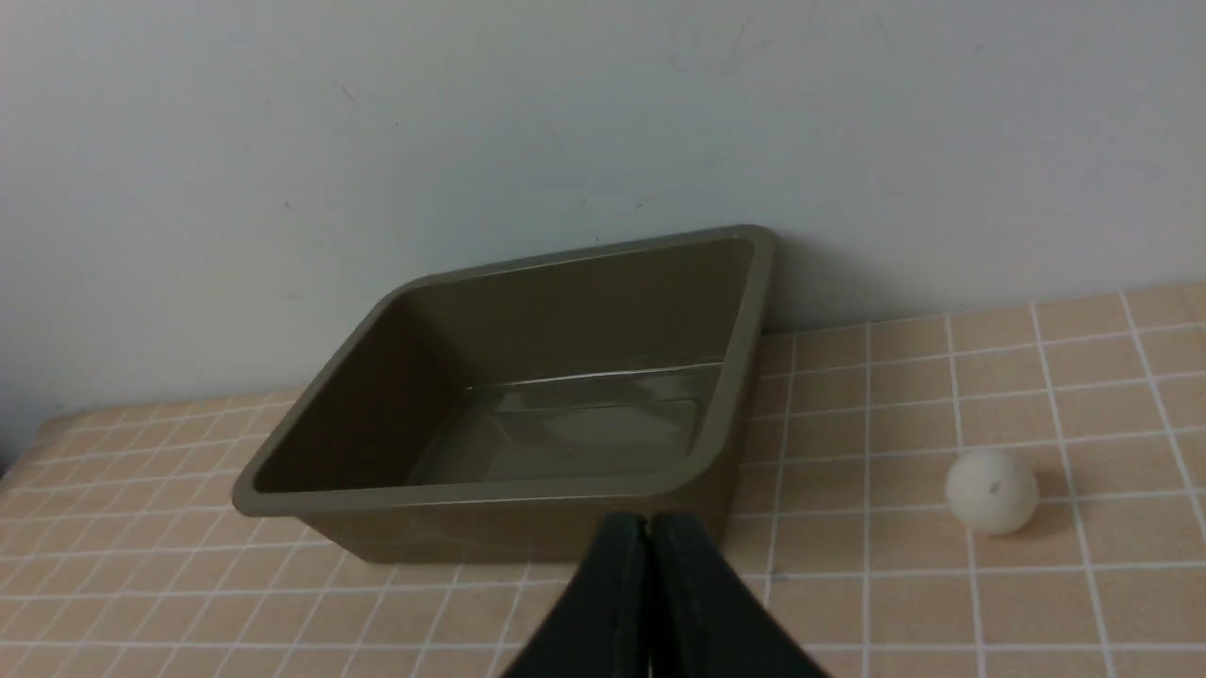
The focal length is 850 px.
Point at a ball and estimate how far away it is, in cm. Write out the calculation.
Location: (990, 476)
Endpoints: (991, 449), (991, 534)
Span in the image = 534 - 449 = 85 px
Actual span ≈ 3.8 cm
Distance from the camera = focal length · actual span / span in the image = 850 · 3.8 / 85 = 38.0 cm
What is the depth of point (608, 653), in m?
0.08
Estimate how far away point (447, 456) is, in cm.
60.3
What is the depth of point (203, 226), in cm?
68.4
